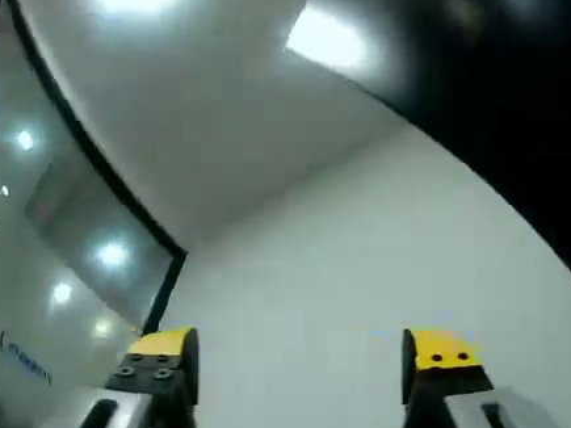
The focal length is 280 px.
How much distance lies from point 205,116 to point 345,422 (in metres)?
1.29

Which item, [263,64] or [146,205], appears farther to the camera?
[146,205]

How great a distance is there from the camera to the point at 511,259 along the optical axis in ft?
1.60

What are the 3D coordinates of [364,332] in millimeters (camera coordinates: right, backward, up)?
(187, -612, -290)

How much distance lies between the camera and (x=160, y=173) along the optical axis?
53.86 inches

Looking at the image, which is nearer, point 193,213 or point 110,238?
point 110,238

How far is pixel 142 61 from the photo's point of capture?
1066 millimetres

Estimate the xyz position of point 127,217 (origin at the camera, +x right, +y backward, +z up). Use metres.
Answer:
(-0.867, -1.359, -0.025)

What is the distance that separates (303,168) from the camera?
4.540ft

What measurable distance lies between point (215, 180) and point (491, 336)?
1323mm

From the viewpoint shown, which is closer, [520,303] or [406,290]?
[520,303]

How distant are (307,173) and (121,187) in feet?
3.48

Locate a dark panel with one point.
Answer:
(542,61)

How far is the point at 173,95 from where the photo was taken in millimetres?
1166

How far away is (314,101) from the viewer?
1.21m

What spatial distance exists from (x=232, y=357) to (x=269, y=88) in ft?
3.59

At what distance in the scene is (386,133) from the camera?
1279 mm

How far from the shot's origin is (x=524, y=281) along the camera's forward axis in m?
0.43
